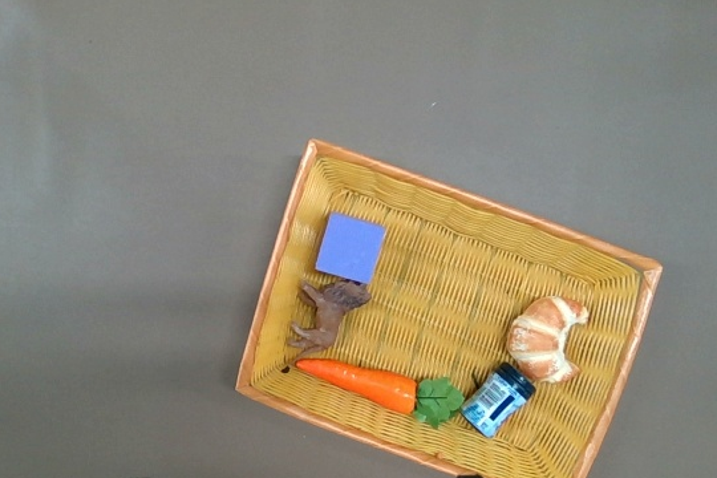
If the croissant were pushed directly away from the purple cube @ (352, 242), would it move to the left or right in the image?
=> Right.
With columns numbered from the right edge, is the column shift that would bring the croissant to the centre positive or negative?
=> Positive.
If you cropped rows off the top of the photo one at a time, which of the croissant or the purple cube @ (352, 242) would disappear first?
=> The purple cube.
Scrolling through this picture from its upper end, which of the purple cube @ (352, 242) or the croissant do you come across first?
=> The purple cube.
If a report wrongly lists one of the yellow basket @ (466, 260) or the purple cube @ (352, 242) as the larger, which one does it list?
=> The purple cube.
